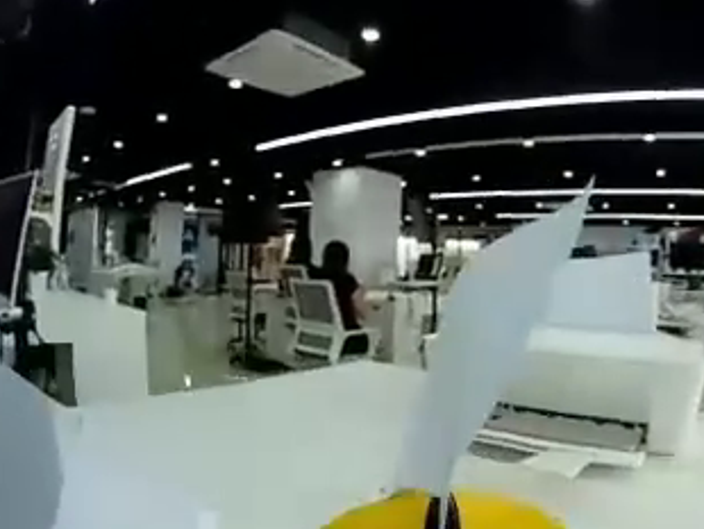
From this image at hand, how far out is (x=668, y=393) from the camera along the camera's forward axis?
50.2 cm

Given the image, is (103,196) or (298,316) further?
(103,196)

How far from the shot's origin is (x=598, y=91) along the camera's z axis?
3557mm

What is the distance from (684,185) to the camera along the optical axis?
14.531 ft

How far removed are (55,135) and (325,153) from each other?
121.48 inches

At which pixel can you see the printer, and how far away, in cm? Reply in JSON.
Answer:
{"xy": [587, 389], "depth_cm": 60.0}

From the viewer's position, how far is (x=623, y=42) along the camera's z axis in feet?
9.813

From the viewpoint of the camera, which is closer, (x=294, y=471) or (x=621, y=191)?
(x=294, y=471)

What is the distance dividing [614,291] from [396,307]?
292.0cm

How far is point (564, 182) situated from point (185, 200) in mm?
4320

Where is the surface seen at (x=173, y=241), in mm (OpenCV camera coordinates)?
(-2055, -264, 5228)

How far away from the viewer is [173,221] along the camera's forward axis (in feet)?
17.220

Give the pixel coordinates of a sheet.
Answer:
(484, 334)

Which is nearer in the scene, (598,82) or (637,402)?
(637,402)

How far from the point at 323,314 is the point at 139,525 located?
2.816 meters

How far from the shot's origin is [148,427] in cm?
64.7

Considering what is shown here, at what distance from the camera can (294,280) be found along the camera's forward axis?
3358 millimetres

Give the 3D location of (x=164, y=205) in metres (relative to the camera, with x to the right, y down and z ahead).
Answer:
(-2.186, -0.677, 5.224)

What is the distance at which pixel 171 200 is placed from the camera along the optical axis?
5.324 meters
